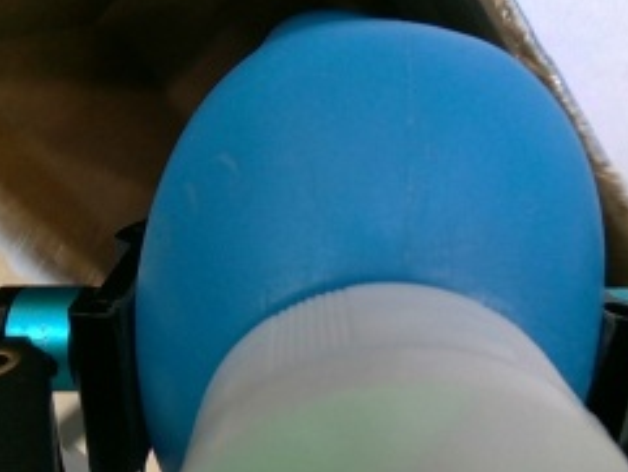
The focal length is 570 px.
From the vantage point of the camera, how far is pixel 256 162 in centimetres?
8.7

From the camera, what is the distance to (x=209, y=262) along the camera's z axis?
8.6 centimetres

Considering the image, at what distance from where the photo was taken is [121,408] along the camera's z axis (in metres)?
0.094

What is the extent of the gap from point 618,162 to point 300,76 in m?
0.244

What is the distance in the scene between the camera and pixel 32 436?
0.067 m

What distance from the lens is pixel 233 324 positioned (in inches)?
3.27

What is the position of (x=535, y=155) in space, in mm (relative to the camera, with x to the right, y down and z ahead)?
(35, -13, 91)

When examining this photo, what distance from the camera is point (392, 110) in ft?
0.287

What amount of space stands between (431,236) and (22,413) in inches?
2.40

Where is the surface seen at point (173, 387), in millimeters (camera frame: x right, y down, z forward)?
(-22, 24, 87)

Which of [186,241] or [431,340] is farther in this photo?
[186,241]

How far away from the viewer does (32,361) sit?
0.081 metres

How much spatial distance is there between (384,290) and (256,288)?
19mm

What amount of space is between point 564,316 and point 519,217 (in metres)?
0.017

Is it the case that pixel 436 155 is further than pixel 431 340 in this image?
Yes

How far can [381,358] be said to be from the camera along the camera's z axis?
0.207 ft
